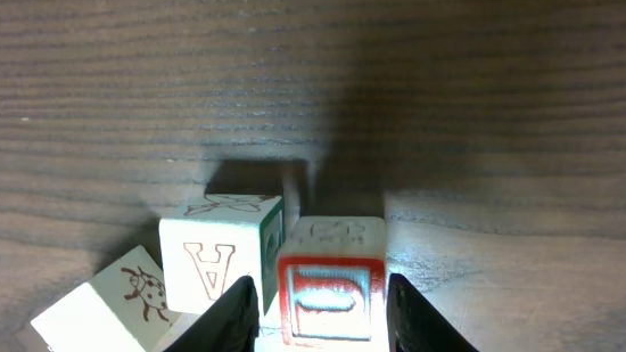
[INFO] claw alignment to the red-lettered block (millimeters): right by 4, up by 8
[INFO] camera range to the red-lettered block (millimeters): 99
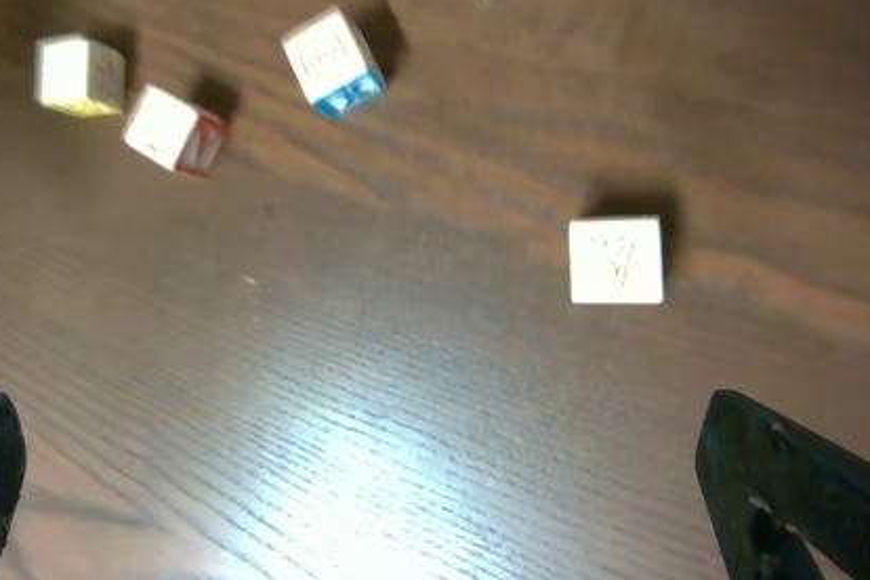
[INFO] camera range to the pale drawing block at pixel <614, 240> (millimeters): 244
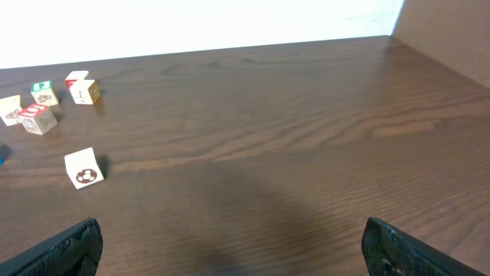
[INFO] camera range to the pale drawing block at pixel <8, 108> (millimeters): 373
